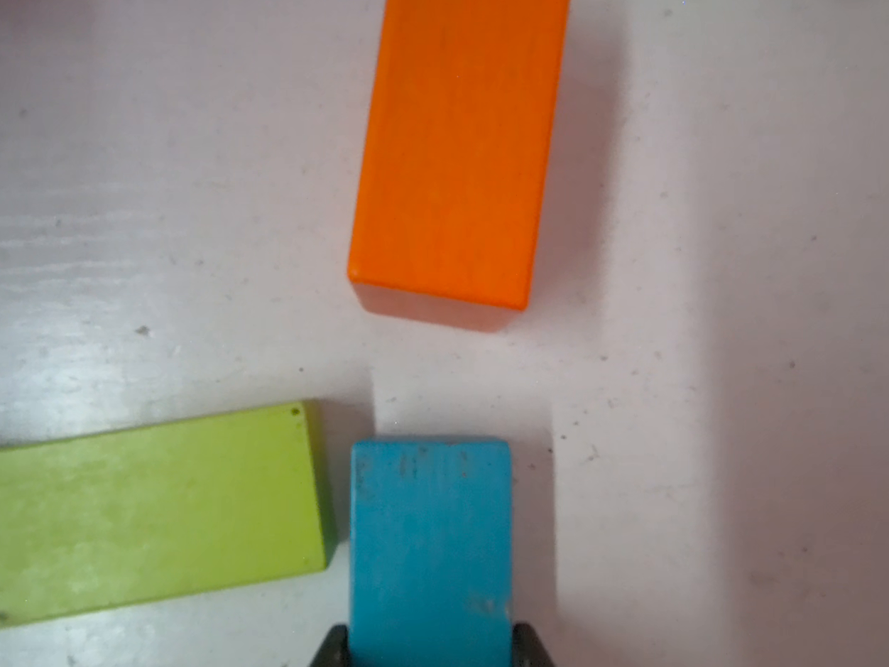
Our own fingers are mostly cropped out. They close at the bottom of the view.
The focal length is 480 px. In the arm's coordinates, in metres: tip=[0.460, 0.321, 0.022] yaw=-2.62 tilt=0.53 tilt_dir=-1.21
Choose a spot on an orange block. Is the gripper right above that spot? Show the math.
Orange block: pixel (455, 123)
Spot straight below the gripper: (442, 651)
Gap right in the picture ≈ -0.002 m
Gap up in the picture ≈ 0.087 m
Picture right, in the arm's axes = (cos(yaw), sin(yaw)) = (cos(-2.62), sin(-2.62)) = (-0.867, -0.498)
Picture up, in the arm's axes = (-sin(yaw), cos(yaw)) = (0.498, -0.867)
Move = gap right * picture right + gap up * picture up = -0.002 * (-0.867, -0.498) + 0.087 * (0.498, -0.867) = (0.045, -0.074) m
Target = tip + move = (0.460, 0.321) + (0.045, -0.074) = (0.505, 0.247) m
Length of the move = sqrt(0.045^2 + (-0.074)^2) = 0.087 m
Lined up (within 0.02 m)? 0.087 >= 0.02, so no
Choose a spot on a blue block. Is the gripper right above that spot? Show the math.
Blue block: pixel (429, 530)
Spot straight below the gripper: (442, 651)
Gap right in the picture ≈ -0.004 m
Gap up in the picture ≈ 0.025 m
Picture right, in the arm's axes = (cos(yaw), sin(yaw)) = (cos(-2.62), sin(-2.62)) = (-0.867, -0.498)
Picture up, in the arm's axes = (-sin(yaw), cos(yaw)) = (0.498, -0.867)
Move = gap right * picture right + gap up * picture up = -0.004 * (-0.867, -0.498) + 0.025 * (0.498, -0.867) = (0.016, -0.020) m
Target = tip + move = (0.460, 0.321) + (0.016, -0.020) = (0.476, 0.301) m
Length of the move = sqrt(0.016^2 + (-0.020)^2) = 0.026 m
Lined up (within 0.02 m)? 0.026 >= 0.02, so no
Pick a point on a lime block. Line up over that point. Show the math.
Lime block: pixel (150, 515)
Spot straight below the gripper: (442, 651)
Gap right in the picture ≈ -0.054 m
Gap up in the picture ≈ 0.026 m
Picture right, in the arm's axes = (cos(yaw), sin(yaw)) = (cos(-2.62), sin(-2.62)) = (-0.867, -0.498)
Picture up, in the arm's axes = (-sin(yaw), cos(yaw)) = (0.498, -0.867)
Move = gap right * picture right + gap up * picture up = -0.054 * (-0.867, -0.498) + 0.026 * (0.498, -0.867) = (0.060, 0.004) m
Target = tip + move = (0.460, 0.321) + (0.060, 0.004) = (0.520, 0.325) m
Length of the move = sqrt(0.060^2 + 0.004^2) = 0.060 m
Already lined up (within 0.02 m)? 0.060 >= 0.02, so no
